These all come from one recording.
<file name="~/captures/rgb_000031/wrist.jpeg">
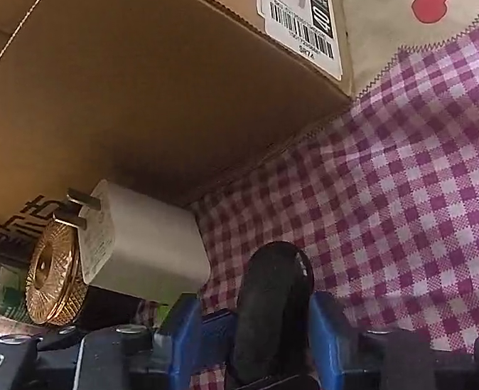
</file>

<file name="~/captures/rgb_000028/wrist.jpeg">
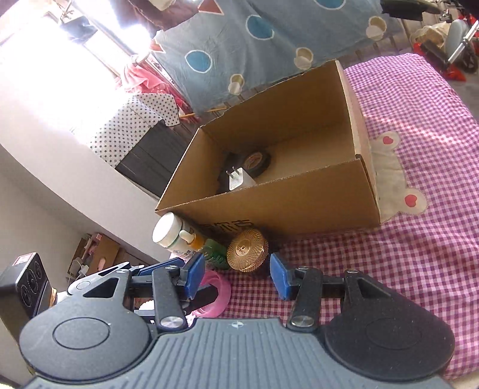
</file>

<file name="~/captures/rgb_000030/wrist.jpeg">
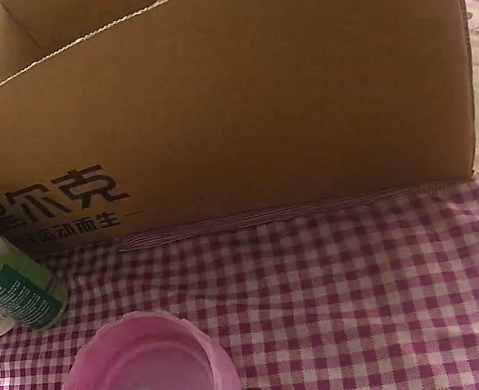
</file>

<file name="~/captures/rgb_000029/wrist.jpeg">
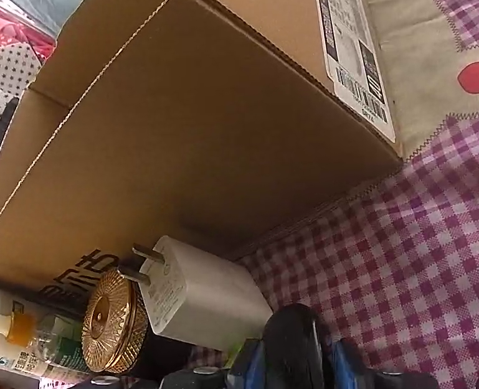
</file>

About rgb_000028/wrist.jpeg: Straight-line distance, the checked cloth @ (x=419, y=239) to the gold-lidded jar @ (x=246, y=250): one hundred ninety-two millimetres.
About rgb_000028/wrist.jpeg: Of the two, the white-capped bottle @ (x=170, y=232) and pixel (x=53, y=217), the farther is pixel (x=53, y=217).
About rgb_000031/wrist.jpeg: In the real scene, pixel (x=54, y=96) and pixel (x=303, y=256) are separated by ninety-nine millimetres, point to point.
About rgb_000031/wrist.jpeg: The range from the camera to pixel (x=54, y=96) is one hundred seventy-two millimetres.
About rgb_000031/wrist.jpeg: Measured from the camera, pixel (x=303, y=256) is one hundred fifty-six millimetres away.
